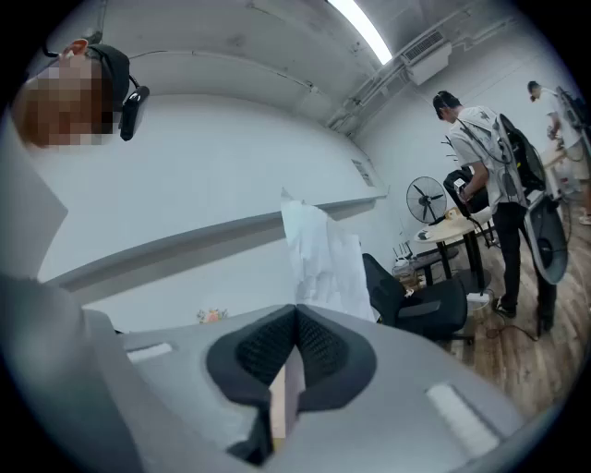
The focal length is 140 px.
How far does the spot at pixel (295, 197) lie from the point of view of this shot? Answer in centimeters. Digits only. 109.5
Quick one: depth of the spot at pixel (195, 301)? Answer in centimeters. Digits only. 63.0
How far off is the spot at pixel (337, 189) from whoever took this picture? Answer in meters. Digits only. 1.517
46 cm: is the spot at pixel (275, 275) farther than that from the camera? yes
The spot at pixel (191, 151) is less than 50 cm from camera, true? no
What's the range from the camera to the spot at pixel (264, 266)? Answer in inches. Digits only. 36.7
